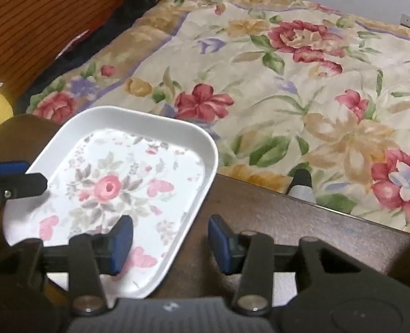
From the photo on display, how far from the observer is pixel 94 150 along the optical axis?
0.237m

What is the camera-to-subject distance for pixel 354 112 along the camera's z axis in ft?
2.009

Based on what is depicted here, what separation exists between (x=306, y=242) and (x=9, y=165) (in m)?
0.224

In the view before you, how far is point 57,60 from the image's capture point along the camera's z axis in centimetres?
73.9

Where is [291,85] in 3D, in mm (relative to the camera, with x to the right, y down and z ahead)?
(224, -202, 671)

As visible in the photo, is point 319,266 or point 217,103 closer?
point 319,266

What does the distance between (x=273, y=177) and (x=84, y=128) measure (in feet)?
1.254

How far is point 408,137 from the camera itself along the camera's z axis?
1.807ft

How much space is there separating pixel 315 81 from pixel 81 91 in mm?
619

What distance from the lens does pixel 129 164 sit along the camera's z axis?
0.734 feet

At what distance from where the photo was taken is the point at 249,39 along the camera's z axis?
813 mm

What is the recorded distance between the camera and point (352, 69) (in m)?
0.704

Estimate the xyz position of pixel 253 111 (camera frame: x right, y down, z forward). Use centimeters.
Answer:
(11.2, -12.4, 63.0)

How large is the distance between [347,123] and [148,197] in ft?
1.818

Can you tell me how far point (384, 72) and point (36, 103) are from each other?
100.5 centimetres

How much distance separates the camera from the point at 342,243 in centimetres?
17.1

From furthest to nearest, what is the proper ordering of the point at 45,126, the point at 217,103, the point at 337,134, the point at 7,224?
1. the point at 217,103
2. the point at 337,134
3. the point at 45,126
4. the point at 7,224

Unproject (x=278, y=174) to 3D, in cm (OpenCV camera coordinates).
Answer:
(14.4, 1.6, 53.5)

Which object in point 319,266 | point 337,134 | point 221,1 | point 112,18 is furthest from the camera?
point 221,1

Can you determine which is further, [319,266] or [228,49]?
[228,49]

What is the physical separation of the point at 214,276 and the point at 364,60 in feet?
2.760

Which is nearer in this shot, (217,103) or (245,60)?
(217,103)

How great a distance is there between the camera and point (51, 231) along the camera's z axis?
189 mm
